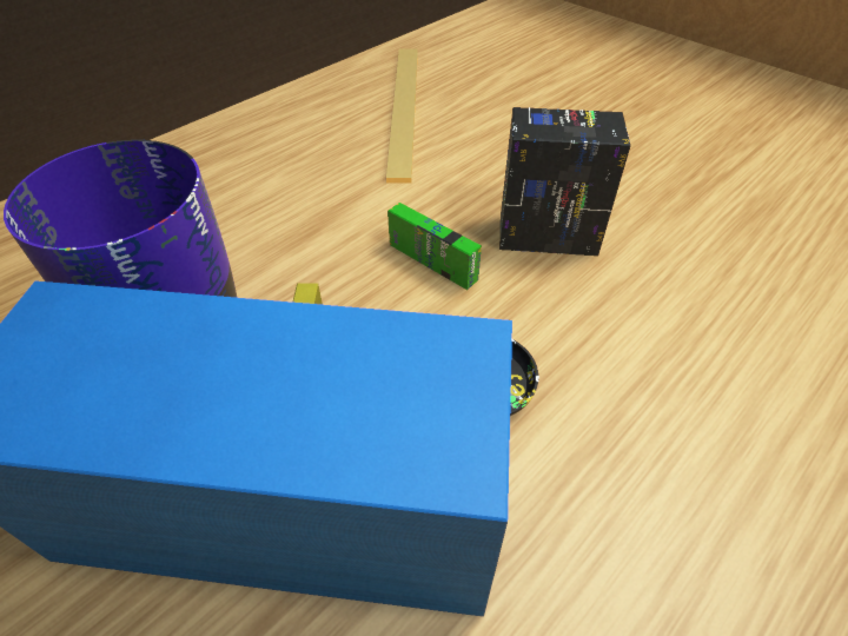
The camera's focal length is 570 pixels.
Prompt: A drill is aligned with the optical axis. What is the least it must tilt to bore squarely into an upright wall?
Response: 48°

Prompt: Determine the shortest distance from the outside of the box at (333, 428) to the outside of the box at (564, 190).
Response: 16.3 cm

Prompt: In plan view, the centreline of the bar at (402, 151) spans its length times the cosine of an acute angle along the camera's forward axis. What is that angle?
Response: 1°

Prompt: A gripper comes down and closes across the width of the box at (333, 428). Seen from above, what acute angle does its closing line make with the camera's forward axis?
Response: 7°

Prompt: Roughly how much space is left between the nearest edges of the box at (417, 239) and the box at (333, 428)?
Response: 11.9 cm

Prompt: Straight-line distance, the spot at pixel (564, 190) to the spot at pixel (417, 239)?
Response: 10.3 cm

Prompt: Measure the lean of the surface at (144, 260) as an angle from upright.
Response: 0°

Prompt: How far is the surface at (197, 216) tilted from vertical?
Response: 0°

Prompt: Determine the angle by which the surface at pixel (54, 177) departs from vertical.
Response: 0°

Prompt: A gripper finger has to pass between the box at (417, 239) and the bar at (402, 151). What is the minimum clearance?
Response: 6.9 cm

